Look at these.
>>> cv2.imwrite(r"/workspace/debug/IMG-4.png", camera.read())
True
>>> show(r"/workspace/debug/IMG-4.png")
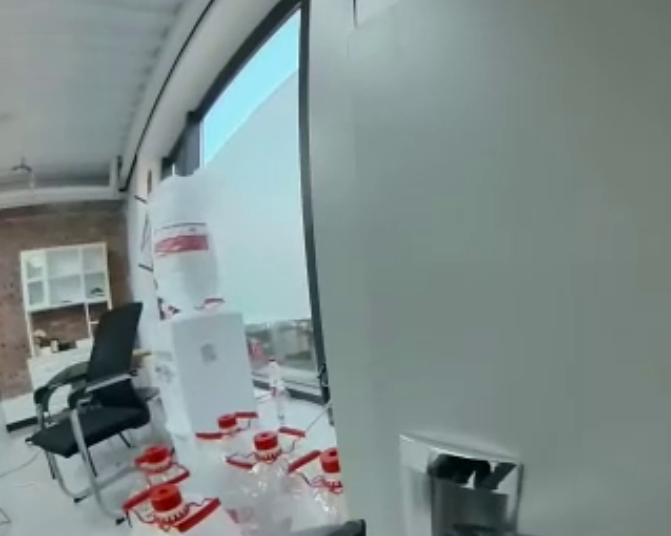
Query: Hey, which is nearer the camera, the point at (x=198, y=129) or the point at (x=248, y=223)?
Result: The point at (x=248, y=223)
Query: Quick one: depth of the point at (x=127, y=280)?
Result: Approximately 4.01 m
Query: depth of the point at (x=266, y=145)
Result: Approximately 1.84 m
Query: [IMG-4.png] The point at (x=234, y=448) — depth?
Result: Approximately 0.85 m
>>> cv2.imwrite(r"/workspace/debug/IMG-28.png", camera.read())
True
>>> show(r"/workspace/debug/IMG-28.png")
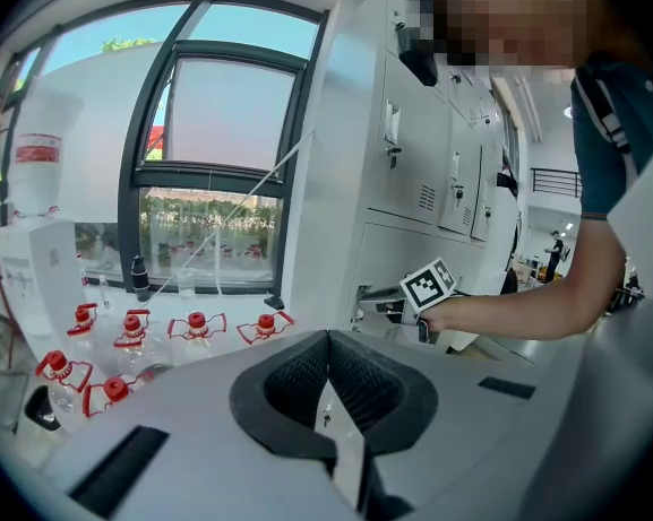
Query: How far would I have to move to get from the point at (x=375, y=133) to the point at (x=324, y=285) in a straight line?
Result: Approximately 0.40 m
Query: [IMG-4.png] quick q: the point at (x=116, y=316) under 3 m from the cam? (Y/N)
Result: Y
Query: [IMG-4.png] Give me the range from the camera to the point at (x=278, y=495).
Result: Approximately 0.65 m
